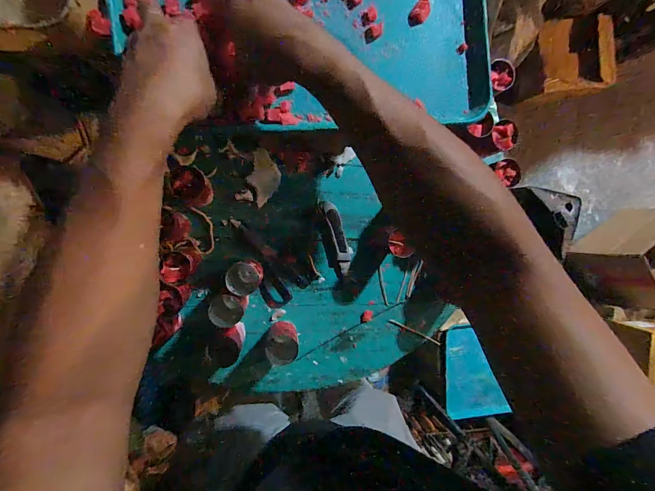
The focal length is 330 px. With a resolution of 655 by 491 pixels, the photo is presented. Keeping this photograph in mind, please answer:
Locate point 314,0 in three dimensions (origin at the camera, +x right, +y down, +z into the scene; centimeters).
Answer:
(-1.6, -30.1, 40.2)

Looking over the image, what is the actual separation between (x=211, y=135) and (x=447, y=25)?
1.315 feet

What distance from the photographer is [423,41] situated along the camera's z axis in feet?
1.388

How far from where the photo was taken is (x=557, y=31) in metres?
1.437

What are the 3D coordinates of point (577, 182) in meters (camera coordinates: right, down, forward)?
(1.228, -0.309, 1.609)

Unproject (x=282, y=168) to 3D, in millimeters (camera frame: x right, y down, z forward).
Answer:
(-82, -141, 605)

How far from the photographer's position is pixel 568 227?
1109mm

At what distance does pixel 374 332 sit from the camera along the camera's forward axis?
656 mm

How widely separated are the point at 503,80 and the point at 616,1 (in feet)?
3.874

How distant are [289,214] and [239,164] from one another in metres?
0.126

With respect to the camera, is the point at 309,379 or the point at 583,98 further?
the point at 583,98

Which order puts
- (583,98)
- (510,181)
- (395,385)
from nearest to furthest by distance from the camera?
(510,181)
(395,385)
(583,98)

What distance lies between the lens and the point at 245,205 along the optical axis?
1.984 feet

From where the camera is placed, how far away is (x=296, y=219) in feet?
2.025

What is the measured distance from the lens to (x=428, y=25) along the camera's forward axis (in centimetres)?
42.2

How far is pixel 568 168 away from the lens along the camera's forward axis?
1509 millimetres

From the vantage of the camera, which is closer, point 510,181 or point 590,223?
point 510,181

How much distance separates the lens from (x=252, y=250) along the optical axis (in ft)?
2.000

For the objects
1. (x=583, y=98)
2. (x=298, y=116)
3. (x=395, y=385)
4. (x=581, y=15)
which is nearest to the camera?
(x=298, y=116)

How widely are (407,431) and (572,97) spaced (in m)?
1.629

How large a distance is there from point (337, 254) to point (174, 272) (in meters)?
0.283

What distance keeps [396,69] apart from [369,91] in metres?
0.194

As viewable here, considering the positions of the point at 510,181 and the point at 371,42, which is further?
the point at 510,181
